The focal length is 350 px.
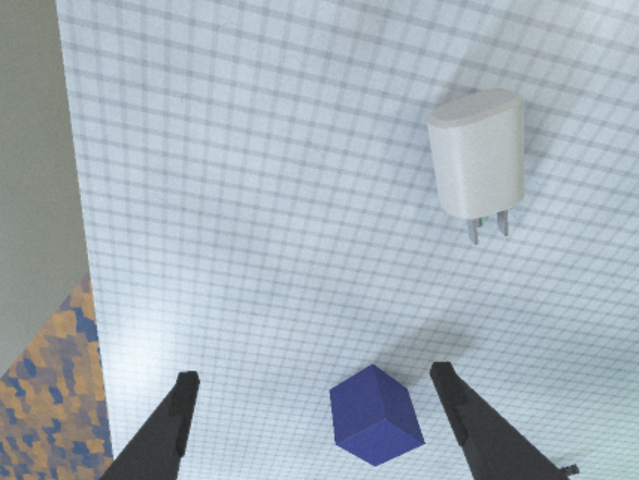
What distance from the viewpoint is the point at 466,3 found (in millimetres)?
133

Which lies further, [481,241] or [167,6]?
[481,241]

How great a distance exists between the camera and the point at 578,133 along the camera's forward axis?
0.162m

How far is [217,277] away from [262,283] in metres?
0.025

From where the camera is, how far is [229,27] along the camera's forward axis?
129mm

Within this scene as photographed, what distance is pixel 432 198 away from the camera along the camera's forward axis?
172 mm

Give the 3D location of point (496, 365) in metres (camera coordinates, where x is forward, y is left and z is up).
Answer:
(0.241, -0.117, -0.085)

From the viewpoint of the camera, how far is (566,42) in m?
0.143

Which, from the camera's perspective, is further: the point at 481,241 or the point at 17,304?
the point at 17,304

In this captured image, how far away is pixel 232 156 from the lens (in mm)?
153

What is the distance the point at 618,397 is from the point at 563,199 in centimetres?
18.9

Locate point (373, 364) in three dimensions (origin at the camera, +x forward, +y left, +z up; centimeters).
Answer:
(23.3, -3.5, -8.3)

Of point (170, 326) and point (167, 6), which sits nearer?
point (167, 6)

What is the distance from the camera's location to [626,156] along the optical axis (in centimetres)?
17.0

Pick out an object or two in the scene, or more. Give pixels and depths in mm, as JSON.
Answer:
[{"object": "cube", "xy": [373, 417], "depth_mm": 205}, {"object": "plug", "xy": [479, 156], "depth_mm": 134}]

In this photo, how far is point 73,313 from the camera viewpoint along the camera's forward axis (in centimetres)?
130.4

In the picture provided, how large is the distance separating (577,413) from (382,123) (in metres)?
0.277

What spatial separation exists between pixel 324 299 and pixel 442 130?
10.9cm
